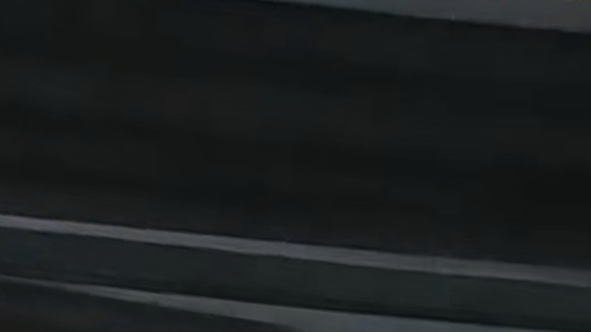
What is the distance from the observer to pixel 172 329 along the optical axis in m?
0.394

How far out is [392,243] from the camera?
0.363m

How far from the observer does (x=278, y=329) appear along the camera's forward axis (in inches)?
15.12

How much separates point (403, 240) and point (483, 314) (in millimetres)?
42

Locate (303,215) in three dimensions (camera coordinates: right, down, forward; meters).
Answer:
(0.002, 0.019, 0.360)

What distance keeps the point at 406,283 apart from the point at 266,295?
56 millimetres

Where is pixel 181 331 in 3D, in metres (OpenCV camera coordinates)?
(-0.051, 0.072, 0.394)

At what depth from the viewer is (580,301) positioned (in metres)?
0.372

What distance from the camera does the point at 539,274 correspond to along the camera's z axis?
0.368m

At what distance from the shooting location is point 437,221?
362mm

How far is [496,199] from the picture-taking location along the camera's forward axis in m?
0.360

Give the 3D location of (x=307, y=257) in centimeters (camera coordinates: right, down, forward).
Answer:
(0.4, 3.6, 36.3)

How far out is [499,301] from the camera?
0.369 metres

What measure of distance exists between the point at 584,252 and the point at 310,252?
103 mm

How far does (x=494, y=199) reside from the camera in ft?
1.182
